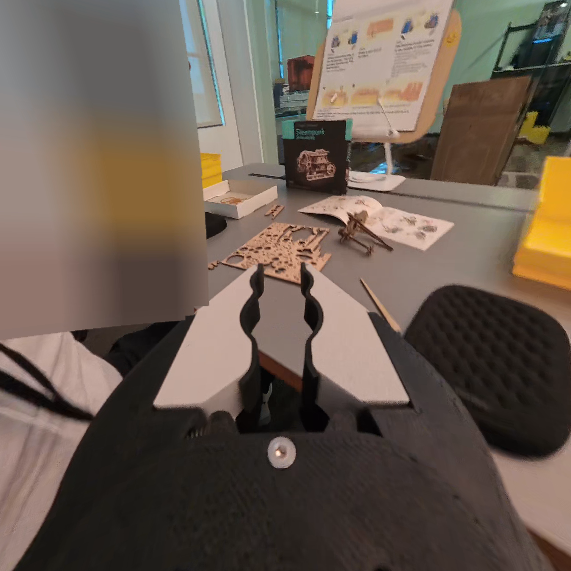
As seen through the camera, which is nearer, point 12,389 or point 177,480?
point 177,480

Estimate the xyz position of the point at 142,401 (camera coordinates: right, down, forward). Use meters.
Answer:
(-0.038, 0.031, 0.064)

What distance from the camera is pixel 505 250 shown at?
0.391 meters

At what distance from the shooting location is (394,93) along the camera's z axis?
56.0 cm

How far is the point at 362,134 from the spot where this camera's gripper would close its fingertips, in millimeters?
618

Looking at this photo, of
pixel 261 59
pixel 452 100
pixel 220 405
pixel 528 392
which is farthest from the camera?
pixel 261 59

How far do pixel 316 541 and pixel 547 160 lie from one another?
672 mm

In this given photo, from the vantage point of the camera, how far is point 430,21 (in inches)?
19.49

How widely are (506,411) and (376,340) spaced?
188mm

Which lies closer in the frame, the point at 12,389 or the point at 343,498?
the point at 343,498

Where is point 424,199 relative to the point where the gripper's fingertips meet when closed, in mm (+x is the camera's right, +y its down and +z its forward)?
(347, -200, 443)

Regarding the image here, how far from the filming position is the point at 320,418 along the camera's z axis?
0.801 ft

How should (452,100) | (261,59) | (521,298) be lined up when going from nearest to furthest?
(521,298)
(452,100)
(261,59)

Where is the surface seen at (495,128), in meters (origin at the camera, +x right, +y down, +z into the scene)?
(1.837, -1.376, 2.098)

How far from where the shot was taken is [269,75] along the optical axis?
125.28 inches

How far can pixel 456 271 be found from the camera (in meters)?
0.355

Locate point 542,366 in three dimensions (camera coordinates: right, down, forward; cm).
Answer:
(22.5, 7.1, 20.9)

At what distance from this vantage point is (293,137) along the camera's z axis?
645mm

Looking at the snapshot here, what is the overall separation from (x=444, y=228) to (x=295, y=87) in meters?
4.168

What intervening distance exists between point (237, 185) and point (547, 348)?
0.732 meters

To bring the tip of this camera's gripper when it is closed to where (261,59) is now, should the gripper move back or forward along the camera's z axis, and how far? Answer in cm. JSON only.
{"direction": "forward", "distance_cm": 290.0}

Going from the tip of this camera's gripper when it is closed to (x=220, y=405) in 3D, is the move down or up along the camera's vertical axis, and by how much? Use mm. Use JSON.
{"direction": "down", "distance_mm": 46}

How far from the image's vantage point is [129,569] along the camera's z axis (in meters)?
0.037

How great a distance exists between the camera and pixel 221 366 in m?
0.073

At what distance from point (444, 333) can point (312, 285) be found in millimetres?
207

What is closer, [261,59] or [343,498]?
[343,498]

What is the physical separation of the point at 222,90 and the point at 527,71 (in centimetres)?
500.9
